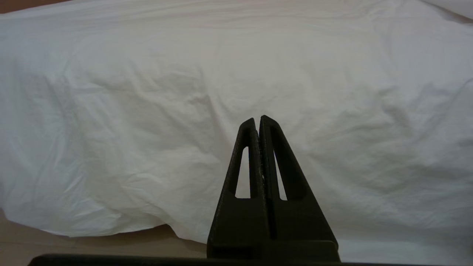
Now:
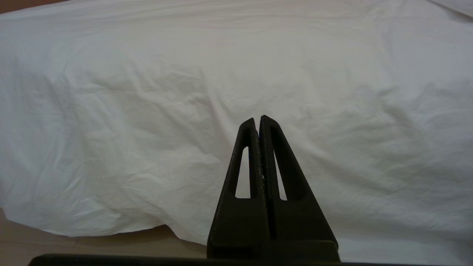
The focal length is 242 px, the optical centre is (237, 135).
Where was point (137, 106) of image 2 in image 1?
[137, 106]
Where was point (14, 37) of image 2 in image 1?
[13, 37]
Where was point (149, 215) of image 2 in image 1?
[149, 215]
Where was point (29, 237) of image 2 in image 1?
[29, 237]
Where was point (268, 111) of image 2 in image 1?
[267, 111]
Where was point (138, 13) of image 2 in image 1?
[138, 13]
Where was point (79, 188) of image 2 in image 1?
[79, 188]
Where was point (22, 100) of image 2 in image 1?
[22, 101]
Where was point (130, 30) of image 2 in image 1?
[130, 30]
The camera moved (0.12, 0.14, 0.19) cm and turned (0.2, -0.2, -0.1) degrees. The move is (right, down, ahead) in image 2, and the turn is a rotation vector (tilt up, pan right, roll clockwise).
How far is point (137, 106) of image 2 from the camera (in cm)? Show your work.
In image 1: (137, 106)
Lens distortion: small
With the camera's turn undone = (137, 106) rotated by (-0.2, 0.2, 0.1) degrees = (138, 107)
Disparity in x = 138 - 137 = 1 px, too small to triangulate
Depth by eye ~ 44.7 cm
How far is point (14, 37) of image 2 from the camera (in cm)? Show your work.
In image 1: (13, 37)
Lens distortion: small
With the camera's turn undone = (13, 37) rotated by (-0.2, 0.2, 0.1) degrees = (15, 38)
Disparity in x = 15 - 14 = 1 px, too small to triangulate
Depth by eye ~ 51.4 cm
